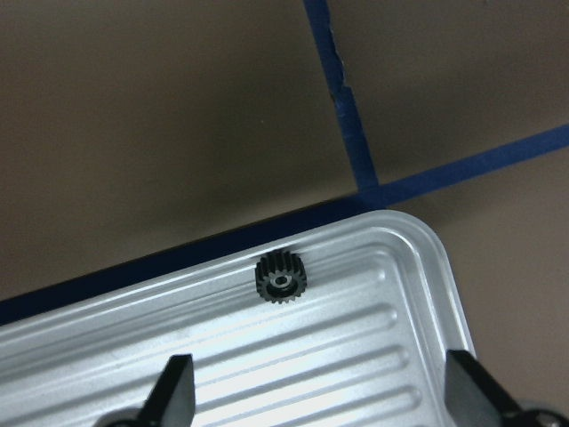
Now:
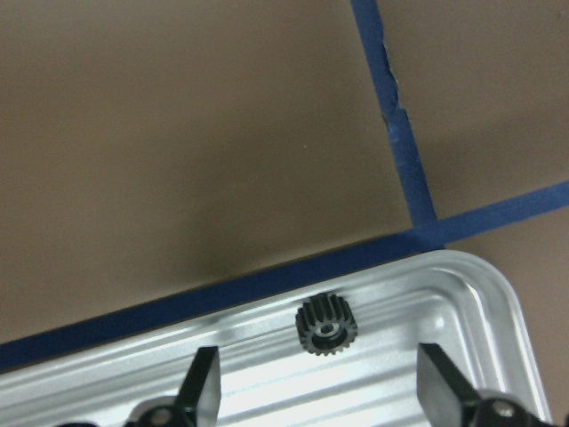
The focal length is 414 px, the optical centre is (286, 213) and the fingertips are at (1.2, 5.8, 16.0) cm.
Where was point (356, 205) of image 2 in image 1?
[308, 174]
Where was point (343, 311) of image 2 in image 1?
[294, 265]
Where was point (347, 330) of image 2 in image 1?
[297, 281]
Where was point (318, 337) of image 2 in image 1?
[273, 287]
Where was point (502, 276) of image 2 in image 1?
[434, 233]
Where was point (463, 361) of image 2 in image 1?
[404, 308]
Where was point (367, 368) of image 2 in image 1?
[319, 315]
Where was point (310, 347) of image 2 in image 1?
[266, 295]
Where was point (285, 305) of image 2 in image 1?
[246, 261]
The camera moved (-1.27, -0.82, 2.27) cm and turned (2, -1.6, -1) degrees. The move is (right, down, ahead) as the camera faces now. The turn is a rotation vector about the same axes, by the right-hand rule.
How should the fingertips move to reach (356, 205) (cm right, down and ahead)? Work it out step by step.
Match in image 1: (308, 174)
Lens distortion: small
Without the rotation = (308, 174) rotated by (-2, 1.6, 1) degrees = (320, 189)
Shift in x = 320 - 356 = -36 px
Pixels from centre = 320 - 286 = 34 px
Depth = (focal length × move right - pixels from centre × move ahead) / shift = (414 × (-1.27) - 34 × 2.27) / (-36) = (-525.78 - 77.18) / (-36) = -602.96 / (-36) = 16.7 cm
Right of the camera = (x - centre x) × depth / focal length = (356 - 286) × 16.7 / 414 = 2.8 cm
Down from the camera = (y - centre y) × depth / focal length = (205 - 213) × 16.7 / 414 = -0.3 cm
Offset = (right, down, depth) - fingertips = (2.8, -0.3, 16.7) - (1.2, 5.8, 16.0) = (1.6, -6.1, 0.7) cm
Between the fingers? no
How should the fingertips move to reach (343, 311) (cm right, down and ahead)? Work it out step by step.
Match in image 1: (294, 265)
Lens distortion: small
Without the rotation = (294, 265) rotated by (-2, 1.6, 1) degrees = (305, 280)
Shift in x = 305 - 343 = -38 px
Pixels from centre = 305 - 286 = 19 px
Depth = (focal length × move right - pixels from centre × move ahead) / shift = (414 × (-1.27) - 19 × 2.27) / (-38) = (-525.78 - 43.13) / (-38) = -568.91 / (-38) = 15.0 cm
Right of the camera = (x - centre x) × depth / focal length = (343 - 286) × 15.0 / 414 = 2.1 cm
Down from the camera = (y - centre y) × depth / focal length = (311 - 213) × 15.0 / 414 = 3.6 cm
Offset = (right, down, depth) - fingertips = (2.1, 3.6, 15.0) - (1.2, 5.8, 16.0) = (0.9, -2.2, -1.0) cm
Between the fingers? no
